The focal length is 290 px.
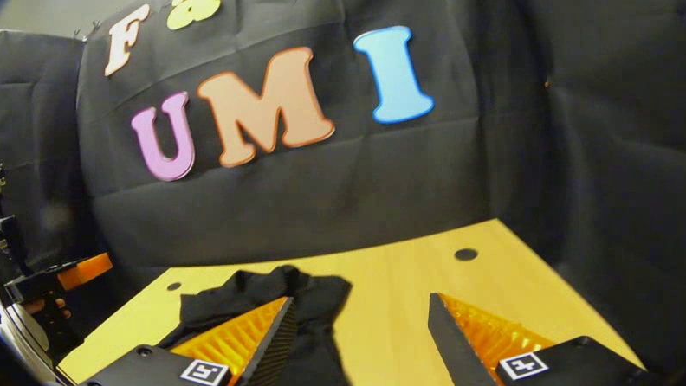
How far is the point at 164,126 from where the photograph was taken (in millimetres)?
795

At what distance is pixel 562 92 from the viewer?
61.3cm

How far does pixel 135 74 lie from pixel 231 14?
446mm

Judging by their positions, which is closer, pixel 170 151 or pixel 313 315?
pixel 313 315

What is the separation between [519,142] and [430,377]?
736 mm

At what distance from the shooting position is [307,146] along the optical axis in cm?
76.9

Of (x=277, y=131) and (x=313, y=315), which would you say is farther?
(x=277, y=131)

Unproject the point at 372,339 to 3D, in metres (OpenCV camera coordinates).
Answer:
(0.046, 0.264, 0.397)

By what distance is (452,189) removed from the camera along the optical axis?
29.94 inches

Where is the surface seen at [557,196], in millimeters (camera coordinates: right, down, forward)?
(694, 9, 738)

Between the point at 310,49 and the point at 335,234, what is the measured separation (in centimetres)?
60.7

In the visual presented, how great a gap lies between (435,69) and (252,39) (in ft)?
1.769

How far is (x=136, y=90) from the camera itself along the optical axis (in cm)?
77.6

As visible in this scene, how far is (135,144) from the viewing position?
82.1cm

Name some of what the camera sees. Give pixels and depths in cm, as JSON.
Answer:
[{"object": "garment", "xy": [315, 379], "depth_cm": 31.8}]

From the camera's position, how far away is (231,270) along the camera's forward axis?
777 millimetres

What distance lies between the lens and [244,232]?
84.5cm
